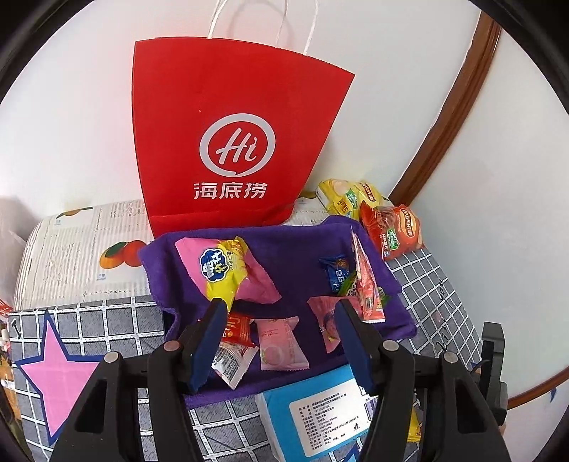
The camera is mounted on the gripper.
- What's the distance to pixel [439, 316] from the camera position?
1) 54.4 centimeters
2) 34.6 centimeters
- 2
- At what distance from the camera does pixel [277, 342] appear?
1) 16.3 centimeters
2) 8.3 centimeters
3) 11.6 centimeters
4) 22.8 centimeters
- 4
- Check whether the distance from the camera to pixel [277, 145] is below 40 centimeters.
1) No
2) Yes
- 2
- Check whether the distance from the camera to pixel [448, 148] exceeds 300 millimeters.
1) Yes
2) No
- 1
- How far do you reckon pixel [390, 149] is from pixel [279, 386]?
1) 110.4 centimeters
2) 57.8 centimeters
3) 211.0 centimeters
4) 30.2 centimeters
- 2
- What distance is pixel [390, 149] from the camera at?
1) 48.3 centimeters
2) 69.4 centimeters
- 1
